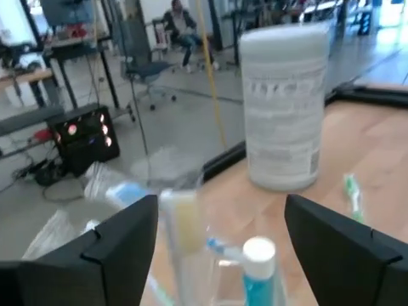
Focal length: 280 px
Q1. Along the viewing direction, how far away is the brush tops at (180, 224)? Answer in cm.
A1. 16.0

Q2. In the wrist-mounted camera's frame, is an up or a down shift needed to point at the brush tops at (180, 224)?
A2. down

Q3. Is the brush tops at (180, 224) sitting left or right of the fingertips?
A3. left

